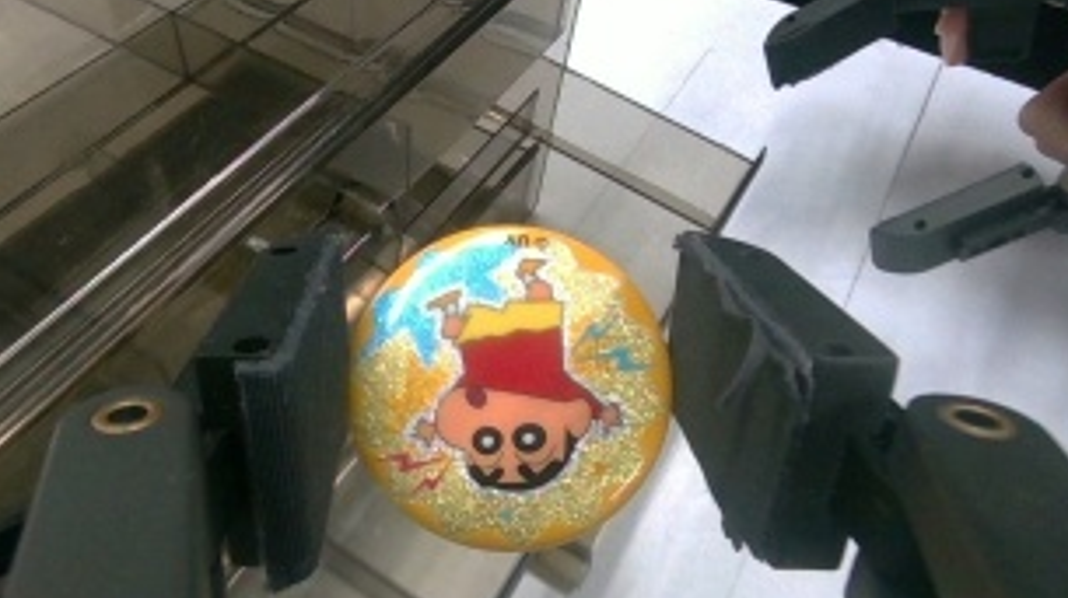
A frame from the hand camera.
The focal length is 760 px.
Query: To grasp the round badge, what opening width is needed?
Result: 1.6 inches
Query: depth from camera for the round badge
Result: 3.7 inches
